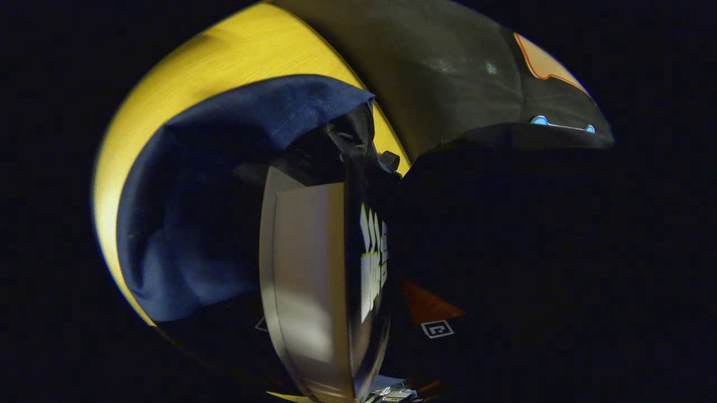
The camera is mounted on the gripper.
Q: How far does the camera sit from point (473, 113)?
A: 26.9 centimeters
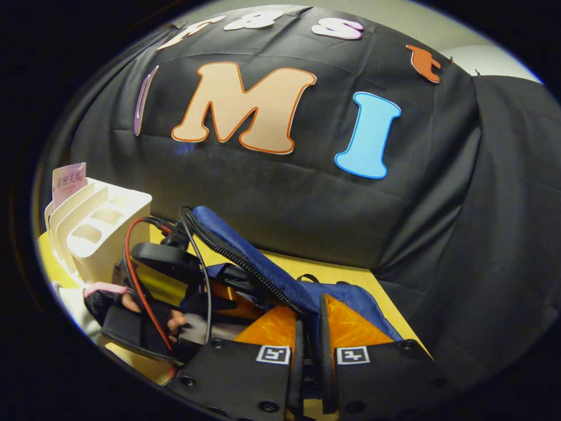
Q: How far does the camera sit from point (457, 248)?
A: 51.2 centimeters
